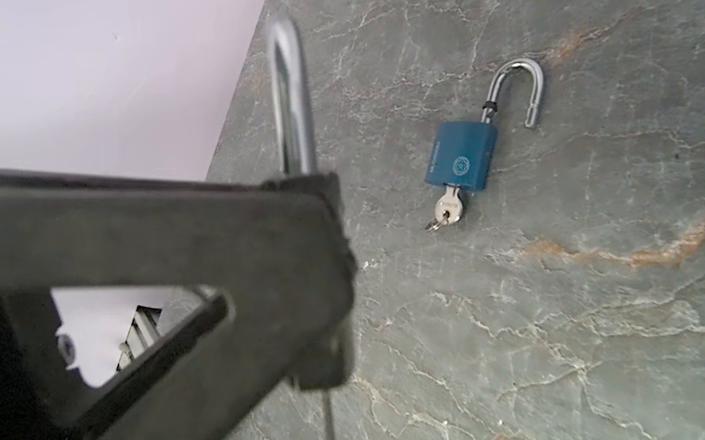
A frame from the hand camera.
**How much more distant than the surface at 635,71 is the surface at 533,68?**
About 0.038 meters.

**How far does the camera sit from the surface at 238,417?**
About 0.068 meters.

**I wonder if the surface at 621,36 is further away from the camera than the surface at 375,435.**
No.

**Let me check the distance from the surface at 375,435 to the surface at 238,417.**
About 0.274 meters.

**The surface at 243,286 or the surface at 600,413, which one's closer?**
The surface at 243,286.

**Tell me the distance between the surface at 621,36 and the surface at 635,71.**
About 0.020 meters.

